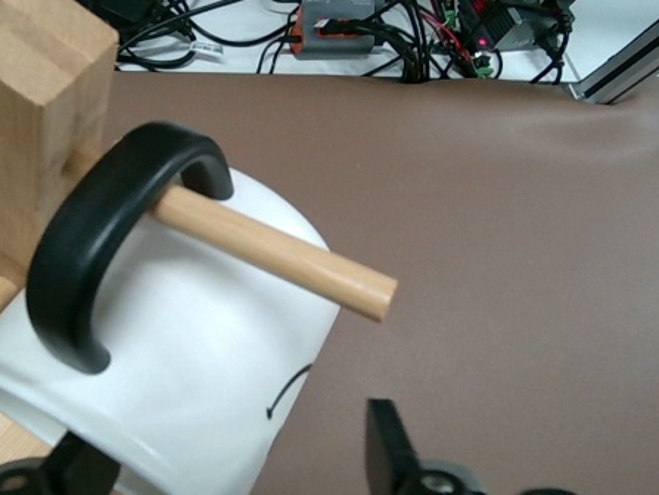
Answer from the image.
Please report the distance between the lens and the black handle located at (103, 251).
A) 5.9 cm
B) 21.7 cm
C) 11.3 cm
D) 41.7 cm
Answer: C
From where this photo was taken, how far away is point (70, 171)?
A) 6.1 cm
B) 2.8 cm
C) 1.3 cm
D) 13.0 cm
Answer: D
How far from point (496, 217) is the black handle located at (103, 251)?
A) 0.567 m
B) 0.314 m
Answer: A
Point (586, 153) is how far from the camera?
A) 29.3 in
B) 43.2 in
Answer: A
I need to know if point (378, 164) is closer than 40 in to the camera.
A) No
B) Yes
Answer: B
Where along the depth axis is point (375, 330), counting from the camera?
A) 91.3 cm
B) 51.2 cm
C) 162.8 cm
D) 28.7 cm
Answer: B
